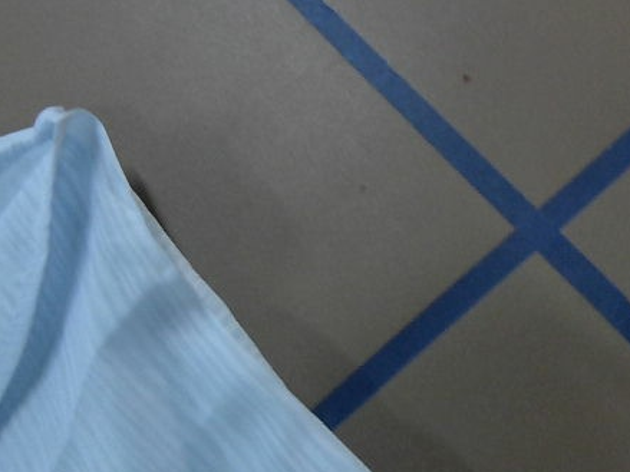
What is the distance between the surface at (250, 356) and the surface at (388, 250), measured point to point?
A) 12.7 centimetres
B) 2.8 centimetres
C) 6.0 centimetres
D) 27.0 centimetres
C
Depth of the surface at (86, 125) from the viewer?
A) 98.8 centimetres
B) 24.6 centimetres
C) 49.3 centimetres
B
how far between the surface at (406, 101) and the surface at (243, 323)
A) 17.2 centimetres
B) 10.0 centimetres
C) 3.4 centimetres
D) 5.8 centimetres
B
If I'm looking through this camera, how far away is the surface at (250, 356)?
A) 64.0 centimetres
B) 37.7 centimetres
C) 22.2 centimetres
C
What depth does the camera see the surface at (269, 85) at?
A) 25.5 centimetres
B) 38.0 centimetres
A
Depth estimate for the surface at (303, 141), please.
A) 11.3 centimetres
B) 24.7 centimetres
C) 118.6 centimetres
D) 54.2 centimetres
B
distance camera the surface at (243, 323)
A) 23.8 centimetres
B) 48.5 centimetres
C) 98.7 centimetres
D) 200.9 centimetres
A
